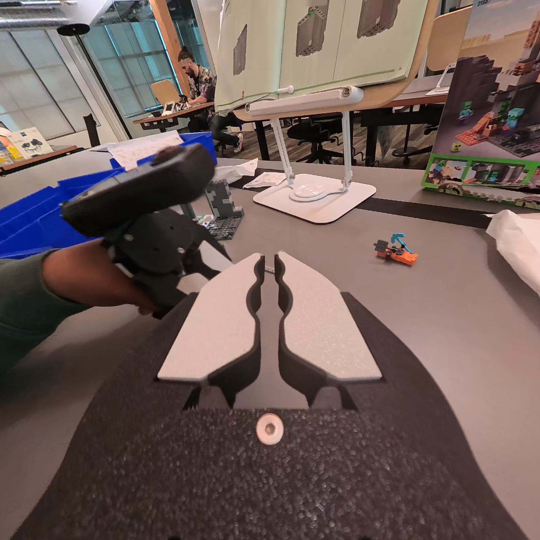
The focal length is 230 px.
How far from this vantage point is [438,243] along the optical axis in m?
0.30

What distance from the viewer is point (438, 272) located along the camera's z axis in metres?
0.26

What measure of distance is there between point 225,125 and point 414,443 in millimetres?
4285

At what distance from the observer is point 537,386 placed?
167 mm

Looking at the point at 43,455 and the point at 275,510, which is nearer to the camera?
the point at 275,510

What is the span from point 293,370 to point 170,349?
39mm

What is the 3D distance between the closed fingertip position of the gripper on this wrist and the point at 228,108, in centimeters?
45.4

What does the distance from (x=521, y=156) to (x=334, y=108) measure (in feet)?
0.84

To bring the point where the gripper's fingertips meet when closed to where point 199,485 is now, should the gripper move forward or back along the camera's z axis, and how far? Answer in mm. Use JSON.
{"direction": "back", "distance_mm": 102}

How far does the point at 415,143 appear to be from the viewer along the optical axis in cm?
261.6

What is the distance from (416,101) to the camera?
1.22 meters

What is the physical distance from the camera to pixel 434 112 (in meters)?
1.34

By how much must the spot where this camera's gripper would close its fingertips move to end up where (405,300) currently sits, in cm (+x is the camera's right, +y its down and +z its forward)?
(14.5, 4.1, 9.9)

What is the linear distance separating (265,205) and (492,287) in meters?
0.38

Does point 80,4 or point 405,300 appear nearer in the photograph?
point 405,300

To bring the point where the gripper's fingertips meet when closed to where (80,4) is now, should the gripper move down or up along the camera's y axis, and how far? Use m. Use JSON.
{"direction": "up", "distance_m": 5.135}

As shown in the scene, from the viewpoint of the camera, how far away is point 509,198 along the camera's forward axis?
12.75 inches

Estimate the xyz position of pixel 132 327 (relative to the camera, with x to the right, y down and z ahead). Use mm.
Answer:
(-177, 74, 292)

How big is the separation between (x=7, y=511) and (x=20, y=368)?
6.37 inches

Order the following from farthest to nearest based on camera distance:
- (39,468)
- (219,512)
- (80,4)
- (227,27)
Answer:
(80,4) > (227,27) > (39,468) > (219,512)

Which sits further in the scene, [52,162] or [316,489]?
[52,162]

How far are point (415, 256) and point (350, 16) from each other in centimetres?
31.6

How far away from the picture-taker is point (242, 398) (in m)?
0.20

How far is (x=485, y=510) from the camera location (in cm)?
4.2

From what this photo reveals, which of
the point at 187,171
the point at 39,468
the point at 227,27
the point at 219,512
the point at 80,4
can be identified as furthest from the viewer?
the point at 80,4

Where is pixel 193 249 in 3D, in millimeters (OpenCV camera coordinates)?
(-76, -21, 225)

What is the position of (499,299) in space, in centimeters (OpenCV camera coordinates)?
(22.6, 2.9, 22.3)
